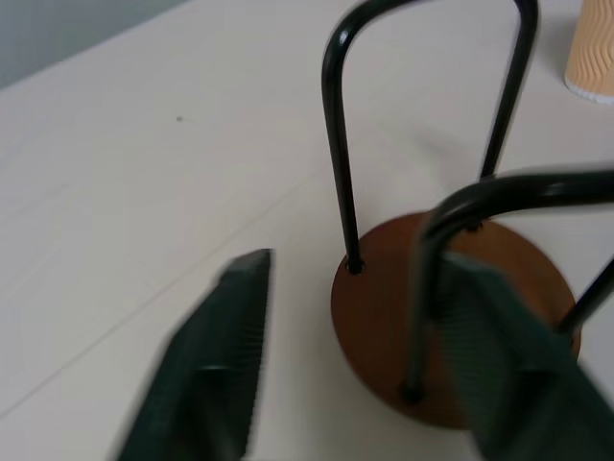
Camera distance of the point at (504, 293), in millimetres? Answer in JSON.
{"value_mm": 72}

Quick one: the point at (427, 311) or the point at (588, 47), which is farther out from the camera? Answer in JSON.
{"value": "point at (588, 47)"}

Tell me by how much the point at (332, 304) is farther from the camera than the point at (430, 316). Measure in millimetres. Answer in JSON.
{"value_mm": 56}

